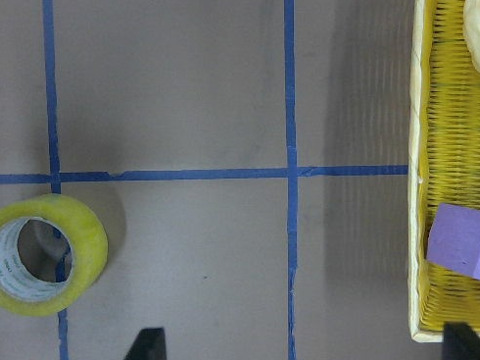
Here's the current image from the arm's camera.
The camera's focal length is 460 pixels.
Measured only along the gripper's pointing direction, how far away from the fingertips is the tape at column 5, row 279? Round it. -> 11 in
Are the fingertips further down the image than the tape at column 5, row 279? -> yes
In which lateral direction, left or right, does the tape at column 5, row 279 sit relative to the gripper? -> left
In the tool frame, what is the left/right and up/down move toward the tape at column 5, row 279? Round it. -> 11 in to the left; 3 in down
